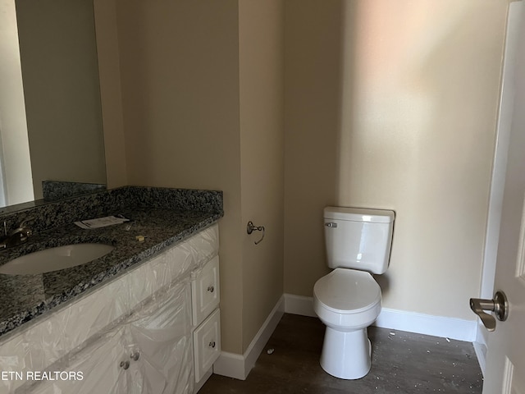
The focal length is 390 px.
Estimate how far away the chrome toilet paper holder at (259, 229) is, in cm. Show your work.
Opposite edges: (249, 221), (257, 244)
True size ≈ 12.9 cm
Size in the image = √((257 − 249)² + (244 − 221)²) = 24 px
Depth = focal length × true size ÷ size in the image = 390 × 12.9 ÷ 24 = 209.6 cm
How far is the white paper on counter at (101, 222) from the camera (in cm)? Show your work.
Opposite edges: (78, 226), (126, 218)
True size ≈ 21.9 cm
Size in the image = √((126 − 78)² + (226 − 218)²) = 49 px
Depth = focal length × true size ÷ size in the image = 390 × 21.9 ÷ 49 = 174.3 cm
